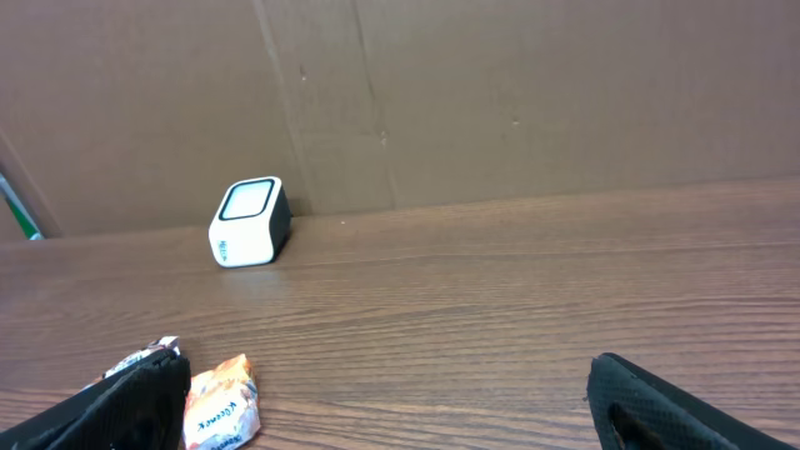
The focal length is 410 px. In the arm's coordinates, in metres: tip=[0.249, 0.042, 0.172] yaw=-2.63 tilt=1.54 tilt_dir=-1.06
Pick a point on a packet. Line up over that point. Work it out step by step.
Packet: at (220, 414)
Going straight down, the gripper lands: below the picture
Gap right in the picture ≈ -0.159 m
Gap up in the picture ≈ 0.133 m
Picture right, in the arm's axes = (cos(yaw), sin(yaw)) = (cos(-2.63), sin(-2.63)) = (-0.872, -0.490)
Picture up, in the arm's axes = (-sin(yaw), cos(yaw)) = (0.490, -0.872)
Move = gap right × picture right + gap up × picture up = -0.159 × (-0.872, -0.490) + 0.133 × (0.490, -0.872) = (0.204, -0.038) m
New position = tip + move = (0.249, 0.042) + (0.204, -0.038) = (0.453, 0.004) m
Length of the move = √(0.204² + (-0.038)²) = 0.208 m
Lined up to begin with (within 0.02 m)? 0.208 ≥ 0.02, so no
